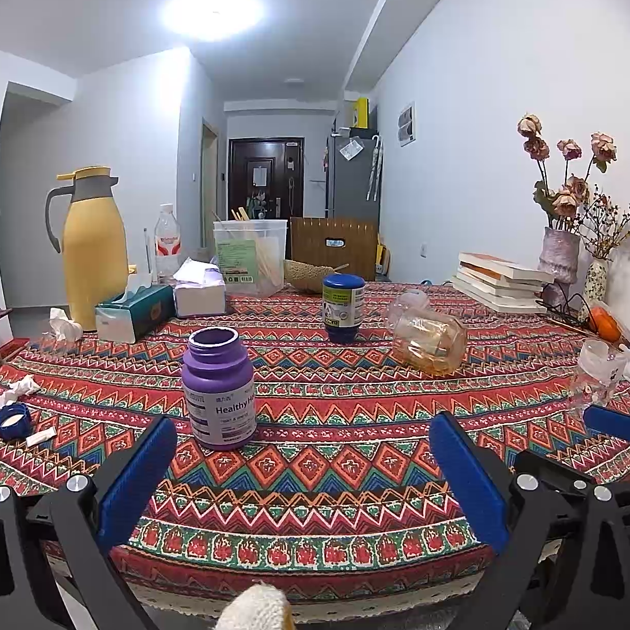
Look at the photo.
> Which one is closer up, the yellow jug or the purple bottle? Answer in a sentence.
The purple bottle is closest.
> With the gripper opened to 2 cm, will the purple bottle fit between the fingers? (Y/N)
N.
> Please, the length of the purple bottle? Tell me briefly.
Looks like 10.7 cm.
